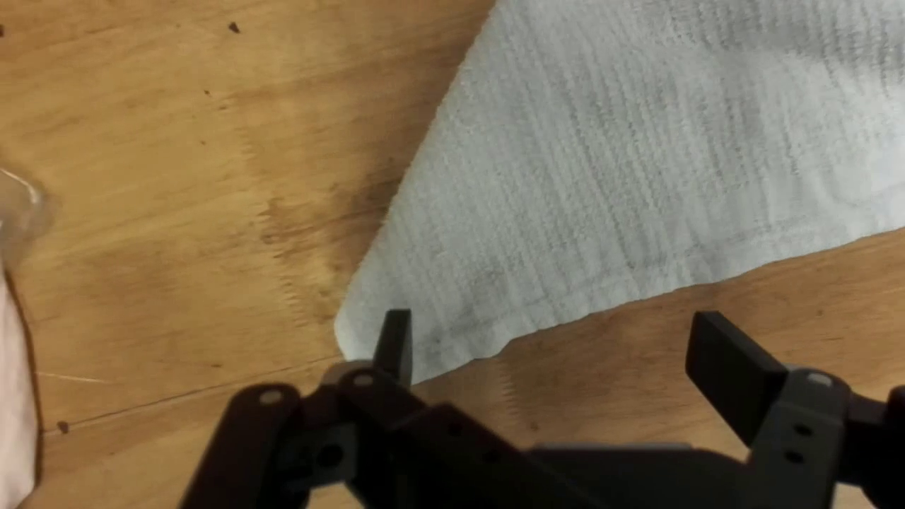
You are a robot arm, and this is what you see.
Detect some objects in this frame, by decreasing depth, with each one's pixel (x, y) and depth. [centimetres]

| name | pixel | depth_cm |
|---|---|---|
| pale pink cloth | [18, 413] | 22.3 |
| white cloth | [582, 158] | 21.0 |
| clear plastic object | [22, 203] | 20.9 |

